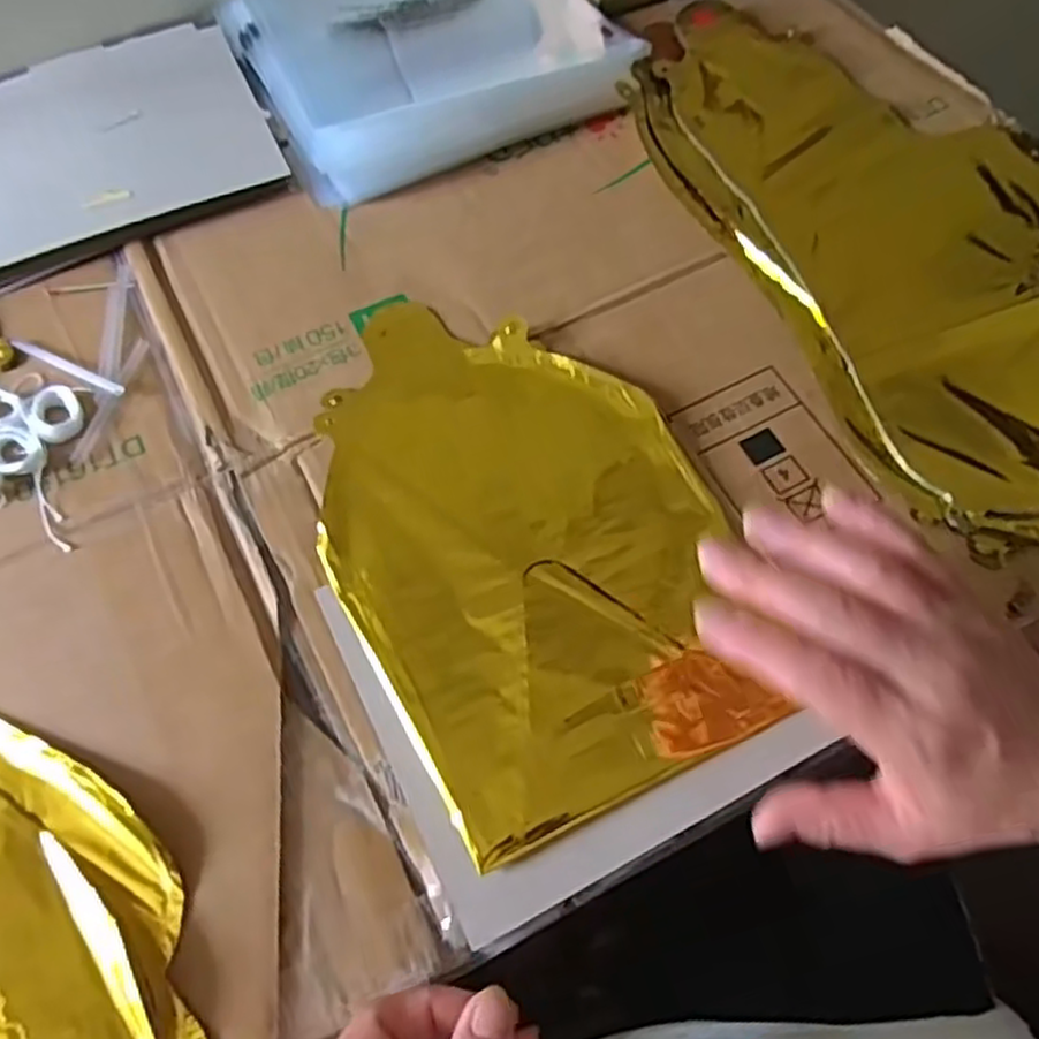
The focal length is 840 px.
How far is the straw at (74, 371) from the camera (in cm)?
43.7
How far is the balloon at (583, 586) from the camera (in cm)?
39.0
